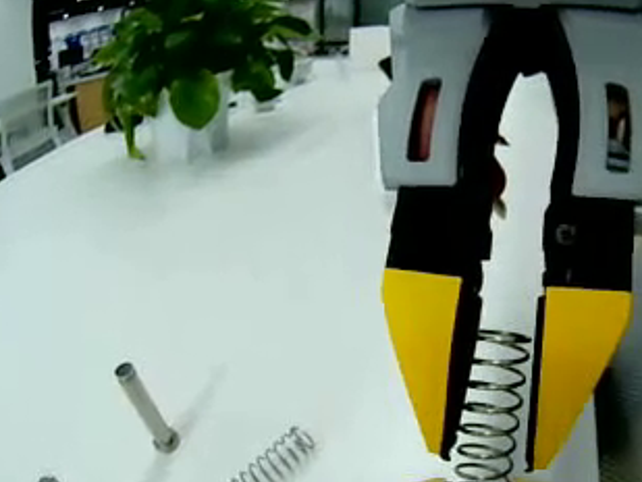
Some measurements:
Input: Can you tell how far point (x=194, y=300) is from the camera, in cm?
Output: 35.9 cm
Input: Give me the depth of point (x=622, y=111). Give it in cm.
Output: 9.0 cm
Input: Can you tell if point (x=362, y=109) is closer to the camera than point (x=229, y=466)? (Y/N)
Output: N
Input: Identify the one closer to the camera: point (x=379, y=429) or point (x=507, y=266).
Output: point (x=379, y=429)
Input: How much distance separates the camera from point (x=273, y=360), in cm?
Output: 28.7 cm
